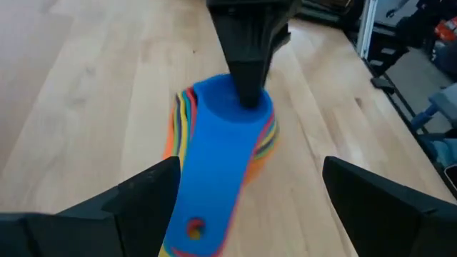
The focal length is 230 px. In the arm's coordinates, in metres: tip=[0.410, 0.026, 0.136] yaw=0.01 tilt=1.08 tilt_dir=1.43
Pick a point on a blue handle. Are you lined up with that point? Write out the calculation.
Blue handle: pixel (213, 186)
Going straight down, the gripper lands at: (244, 182)
Gap right in the picture ≈ -0.015 m
Gap up in the picture ≈ -0.003 m
Picture right, in the arm's axes = (cos(yaw), sin(yaw)) = (cos(0.01), sin(0.01)) = (1.000, 0.010)
Picture up, in the arm's axes = (-sin(yaw), cos(yaw)) = (-0.010, 1.000)
Move = gap right × picture right + gap up × picture up = -0.015 × (1.000, 0.010) + (-0.003) × (-0.010, 1.000) = (-0.015, -0.003) m
Target = tip + move = (0.410, 0.026) + (-0.015, -0.003) = (0.395, 0.023) m
Length of the move = √((-0.015)² + (-0.003)²) = 0.015 m
Lined up (within 0.02 m)? 0.015 < 0.02, so yes
